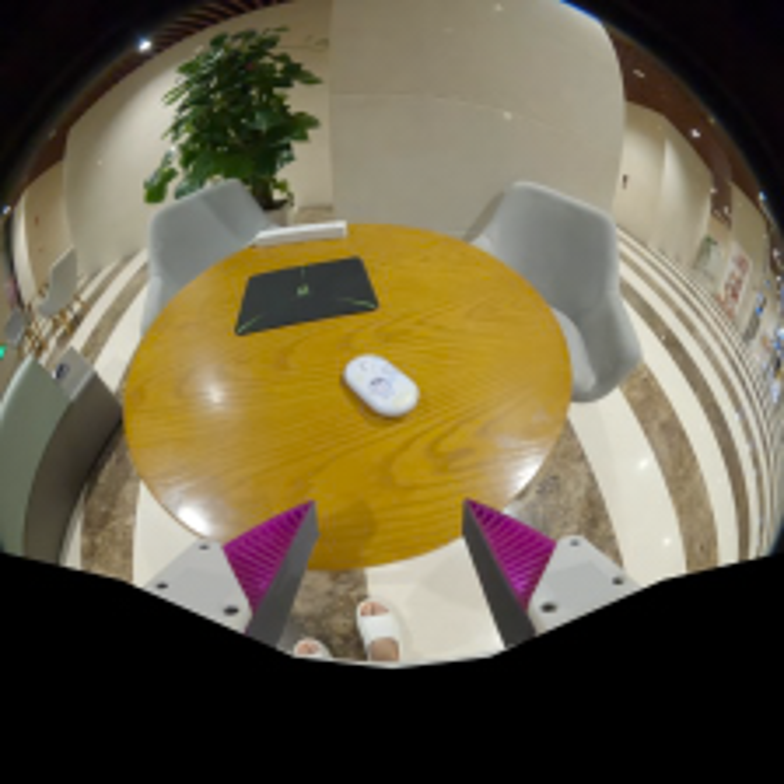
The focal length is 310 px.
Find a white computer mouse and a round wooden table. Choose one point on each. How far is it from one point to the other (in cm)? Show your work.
White computer mouse: at (379, 386), depth ≈ 36.3 cm
Round wooden table: at (246, 421), depth ≈ 35.4 cm
Difference across the image ≈ 17.4 cm
Depth difference = 36.3 - 35.4 = 0.9 cm
Straight-line distance = √(difference across the image² + depth difference²) = √(17.4² + 0.9²) = 17.4 cm
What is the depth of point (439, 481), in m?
0.316
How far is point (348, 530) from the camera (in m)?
0.281
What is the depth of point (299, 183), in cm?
327.0
